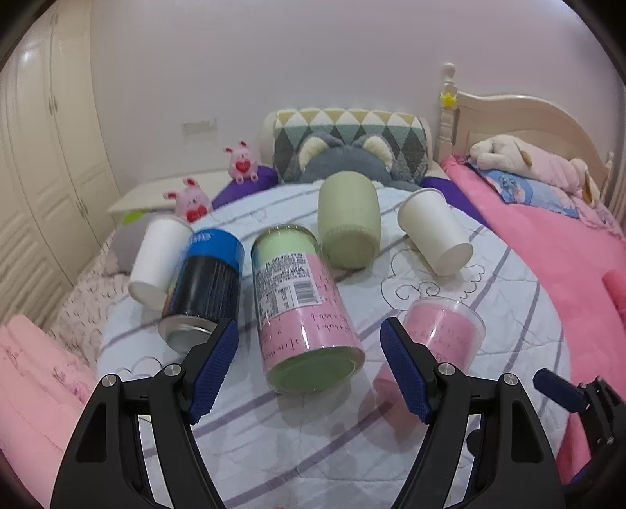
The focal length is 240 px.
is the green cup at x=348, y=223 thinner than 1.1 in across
no
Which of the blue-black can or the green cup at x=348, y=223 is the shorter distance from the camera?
the blue-black can
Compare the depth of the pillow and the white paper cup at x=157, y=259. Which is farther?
the pillow
